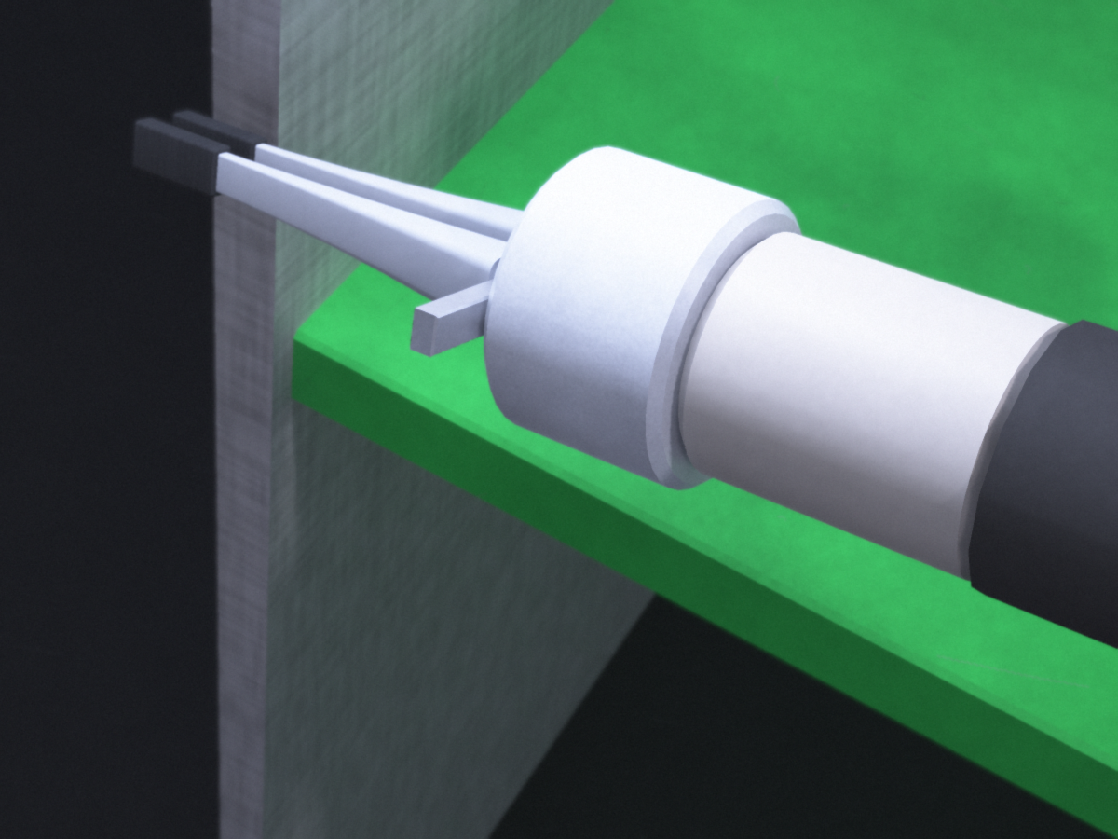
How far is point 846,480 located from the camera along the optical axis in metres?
0.371

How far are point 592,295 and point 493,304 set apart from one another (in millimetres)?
23

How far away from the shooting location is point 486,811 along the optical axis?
45.71 inches

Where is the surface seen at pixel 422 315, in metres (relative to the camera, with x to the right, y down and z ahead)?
(-0.027, -0.020, 0.390)

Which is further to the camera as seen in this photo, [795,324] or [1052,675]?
[1052,675]

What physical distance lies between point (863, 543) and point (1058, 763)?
78 millimetres

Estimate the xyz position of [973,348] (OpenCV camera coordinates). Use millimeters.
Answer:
(76, -13, 362)

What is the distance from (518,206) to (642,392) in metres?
0.240

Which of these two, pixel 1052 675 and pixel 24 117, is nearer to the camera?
pixel 1052 675

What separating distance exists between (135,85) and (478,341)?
43.46 inches

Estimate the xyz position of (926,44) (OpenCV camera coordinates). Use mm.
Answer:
(129, -131, 694)

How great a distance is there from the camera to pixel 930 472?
36.0 centimetres

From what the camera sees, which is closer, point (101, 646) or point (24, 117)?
point (101, 646)

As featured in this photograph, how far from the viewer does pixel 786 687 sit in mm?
1301

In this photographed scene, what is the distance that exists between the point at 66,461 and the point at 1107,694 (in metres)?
0.956

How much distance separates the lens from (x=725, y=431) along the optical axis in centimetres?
38.3

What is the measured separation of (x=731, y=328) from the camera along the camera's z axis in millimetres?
379

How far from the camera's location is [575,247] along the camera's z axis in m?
0.392

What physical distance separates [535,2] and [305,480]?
0.168 m

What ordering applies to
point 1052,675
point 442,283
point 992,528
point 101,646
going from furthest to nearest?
point 101,646 → point 1052,675 → point 442,283 → point 992,528

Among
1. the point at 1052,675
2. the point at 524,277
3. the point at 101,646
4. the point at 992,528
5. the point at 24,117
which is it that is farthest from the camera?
the point at 24,117

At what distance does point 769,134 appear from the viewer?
65.2cm

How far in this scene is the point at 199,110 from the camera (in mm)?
1593
